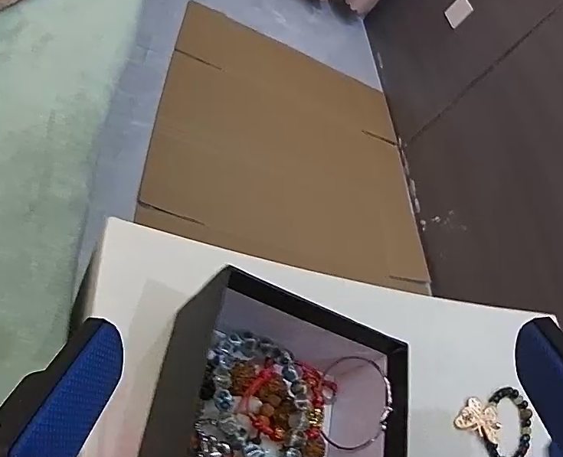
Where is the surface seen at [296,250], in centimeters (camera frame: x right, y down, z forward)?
(2.8, 4.4, 92.2)

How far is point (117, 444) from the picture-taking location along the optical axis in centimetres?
18.6

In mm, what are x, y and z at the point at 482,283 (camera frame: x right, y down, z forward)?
(428, 125, 946)

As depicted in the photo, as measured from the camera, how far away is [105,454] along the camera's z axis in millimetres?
180

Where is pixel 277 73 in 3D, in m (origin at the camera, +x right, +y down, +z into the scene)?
(-0.013, -0.405, 1.194)

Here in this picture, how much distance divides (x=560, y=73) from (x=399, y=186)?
51.5 cm

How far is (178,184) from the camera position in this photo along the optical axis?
2.801ft

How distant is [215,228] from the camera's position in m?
0.850

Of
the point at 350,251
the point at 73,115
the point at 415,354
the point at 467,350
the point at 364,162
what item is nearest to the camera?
the point at 73,115

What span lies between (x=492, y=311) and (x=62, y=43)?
1.344 ft

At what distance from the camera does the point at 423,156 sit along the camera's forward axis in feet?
3.976

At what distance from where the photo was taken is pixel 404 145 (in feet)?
4.241

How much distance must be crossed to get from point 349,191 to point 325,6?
869mm

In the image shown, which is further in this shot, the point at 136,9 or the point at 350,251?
the point at 350,251

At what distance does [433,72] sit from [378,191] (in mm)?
417

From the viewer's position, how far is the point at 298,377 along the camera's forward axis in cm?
23.3

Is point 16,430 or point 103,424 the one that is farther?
point 103,424

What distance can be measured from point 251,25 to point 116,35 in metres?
1.016

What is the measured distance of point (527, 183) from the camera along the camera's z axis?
895 mm

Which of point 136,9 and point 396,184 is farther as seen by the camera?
point 396,184

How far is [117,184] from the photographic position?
0.780 meters

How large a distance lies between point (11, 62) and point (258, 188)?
2.341ft

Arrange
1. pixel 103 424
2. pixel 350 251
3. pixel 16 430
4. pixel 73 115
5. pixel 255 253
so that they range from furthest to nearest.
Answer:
pixel 350 251 > pixel 255 253 > pixel 73 115 > pixel 103 424 > pixel 16 430
